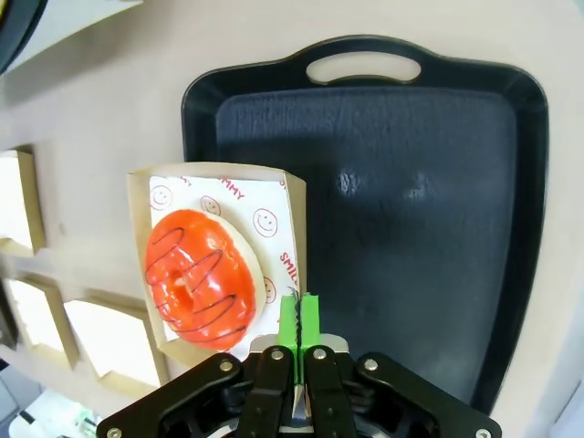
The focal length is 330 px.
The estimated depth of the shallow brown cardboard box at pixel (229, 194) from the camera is 0.18 meters.
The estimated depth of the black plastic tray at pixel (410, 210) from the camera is 0.25 meters.
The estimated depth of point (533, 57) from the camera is 0.20 meters.
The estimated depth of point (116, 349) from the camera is 0.38 meters.
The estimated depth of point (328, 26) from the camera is 0.23 meters.
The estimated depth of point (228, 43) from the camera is 0.25 meters.
